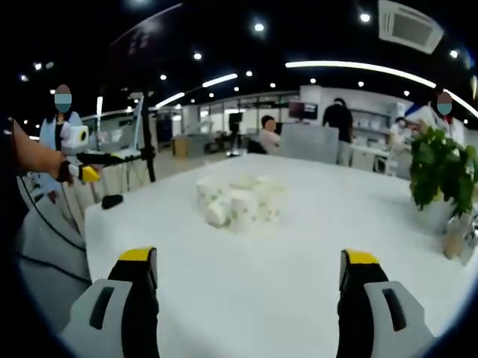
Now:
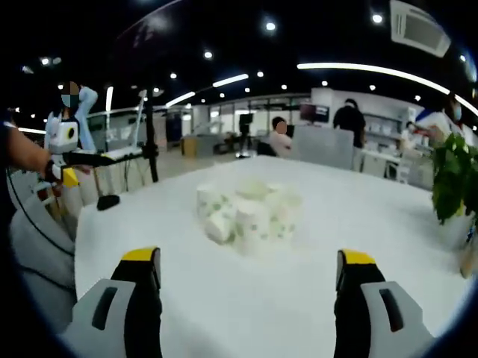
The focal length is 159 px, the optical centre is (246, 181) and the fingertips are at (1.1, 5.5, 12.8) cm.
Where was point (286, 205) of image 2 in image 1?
[273, 194]
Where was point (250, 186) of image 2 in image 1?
[243, 180]
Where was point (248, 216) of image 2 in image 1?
[240, 201]
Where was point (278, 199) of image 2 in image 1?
[267, 190]
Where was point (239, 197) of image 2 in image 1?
[232, 188]
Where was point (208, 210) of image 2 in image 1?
[207, 201]
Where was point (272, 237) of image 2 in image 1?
[261, 220]
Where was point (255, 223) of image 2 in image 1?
[246, 207]
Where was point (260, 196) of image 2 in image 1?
[250, 187]
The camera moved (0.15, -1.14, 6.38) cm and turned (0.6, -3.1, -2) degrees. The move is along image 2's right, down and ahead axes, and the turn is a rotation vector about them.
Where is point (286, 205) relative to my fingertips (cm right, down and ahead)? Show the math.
Match in image 1: (273, 194)
Lens distortion: small
With the camera's turn undone = (273, 194) rotated by (-0.6, 3.1, 2) degrees = (281, 197)
Shift in y = 197 − 205 = -8 px, too small to triangulate
Estimated depth ≈ 27.3 cm
Right of the camera ≈ 7.1 cm
Down from the camera ≈ 4.3 cm
From the fingertips = (right, down, depth) − fingertips = (7.1, 4.3, 27.3) − (1.1, 5.5, 12.8) = (6.0, -1.2, 14.5) cm
If I closed now, would that point be between the fingertips? no
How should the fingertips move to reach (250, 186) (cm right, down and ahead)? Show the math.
Match in image 1: (243, 180)
Lens distortion: small
With the camera's turn undone = (243, 180) rotated by (-0.6, 3.1, 2) degrees = (252, 182)
Shift in y = 182 − 186 = -4 px, too small to triangulate
Estimated depth ≈ 35.3 cm
Right of the camera = (x − centre x) × depth / focal length = (250 − 246) × 35.3 / 159 = 0.9 cm
Down from the camera = (y − centre y) × depth / focal length = (186 − 181) × 35.3 / 159 = 1.1 cm
From the fingertips = (right, down, depth) − fingertips = (0.9, 1.1, 35.3) − (1.1, 5.5, 12.8) = (-0.2, -4.4, 22.5) cm
If I closed now, would that point be between the fingertips? no
